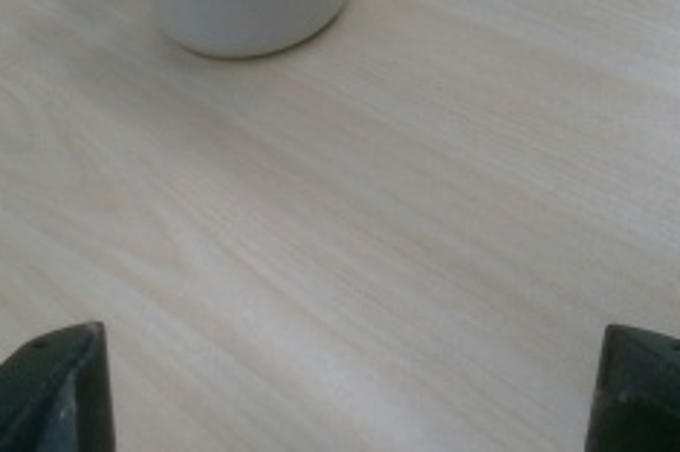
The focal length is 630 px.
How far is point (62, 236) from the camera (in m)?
0.182
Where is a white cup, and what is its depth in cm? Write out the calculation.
Position in the image: (235, 10)
Edge pixels: (157, 11), (337, 11)
Size in pixels = 337 - 157 = 180 px
Physical size ≈ 6.0 cm
Distance from the camera = focal length · physical size / size in pixels = 630 · 6.0 / 180 = 21.0 cm
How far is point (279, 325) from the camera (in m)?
0.155
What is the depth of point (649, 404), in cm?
8.3
